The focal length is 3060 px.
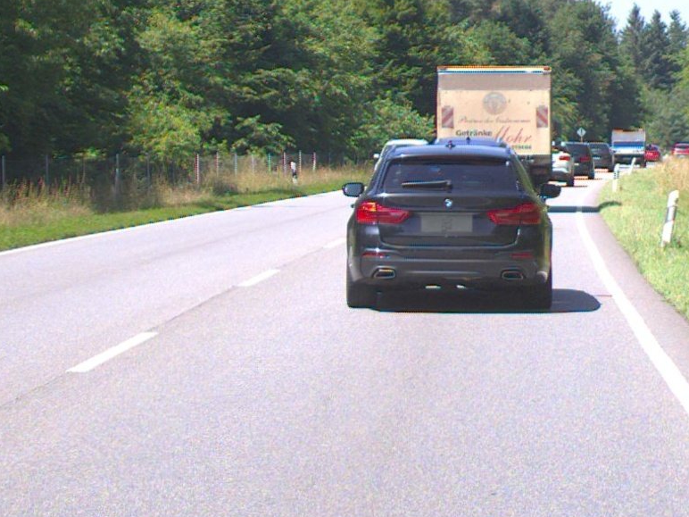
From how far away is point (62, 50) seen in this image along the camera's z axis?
66.4 meters

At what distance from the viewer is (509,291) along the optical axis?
26827 mm

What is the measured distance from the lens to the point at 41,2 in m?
66.7

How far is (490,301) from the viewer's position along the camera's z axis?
28906 mm

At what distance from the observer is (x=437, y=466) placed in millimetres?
14292

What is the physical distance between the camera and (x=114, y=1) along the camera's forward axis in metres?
68.4

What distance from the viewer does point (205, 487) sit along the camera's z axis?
13354mm
